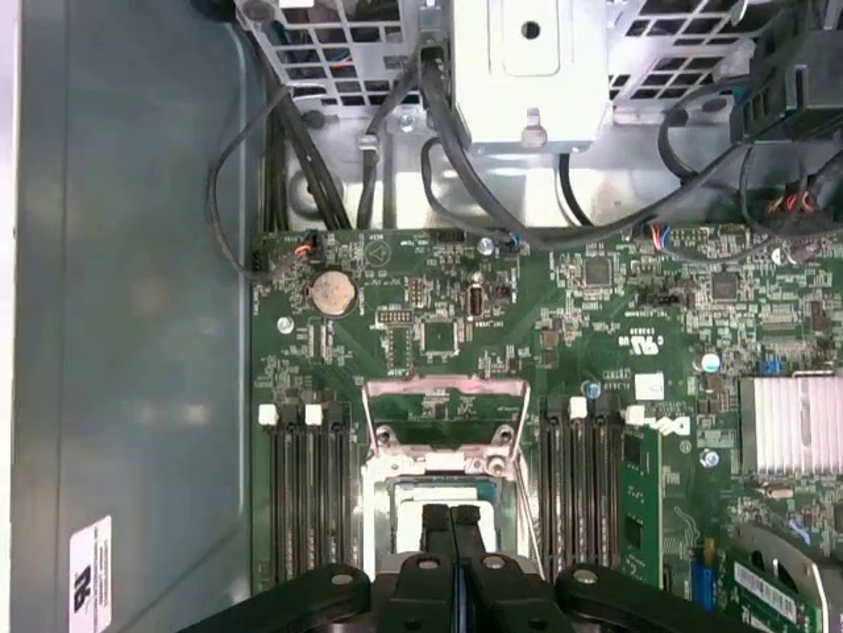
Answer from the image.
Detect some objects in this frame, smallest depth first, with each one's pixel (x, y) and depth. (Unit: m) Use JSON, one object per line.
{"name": "black cable", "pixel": [432, 87], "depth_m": 0.179}
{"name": "silver heatsink", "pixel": [790, 425], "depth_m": 0.227}
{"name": "black cable", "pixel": [831, 170], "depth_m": 0.228}
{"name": "black cable", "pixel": [671, 160], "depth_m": 0.230}
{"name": "black RAM slot", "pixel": [601, 443], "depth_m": 0.235}
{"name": "black cable", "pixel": [281, 95], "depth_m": 0.236}
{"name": "black cable", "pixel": [817, 224], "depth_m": 0.236}
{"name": "black RAM slot", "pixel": [548, 496], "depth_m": 0.237}
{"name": "black RAM slot", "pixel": [340, 437], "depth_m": 0.239}
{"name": "green motherboard", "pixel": [638, 363], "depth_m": 0.240}
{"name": "black RAM slot", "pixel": [275, 476], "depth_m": 0.240}
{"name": "black RAM slot", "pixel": [286, 488], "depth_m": 0.242}
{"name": "black cable", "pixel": [578, 214], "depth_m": 0.247}
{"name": "black cable", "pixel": [426, 168], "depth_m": 0.248}
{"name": "black cable", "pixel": [322, 185], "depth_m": 0.258}
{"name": "black cable", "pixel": [370, 157], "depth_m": 0.261}
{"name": "black cable", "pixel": [279, 150], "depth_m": 0.263}

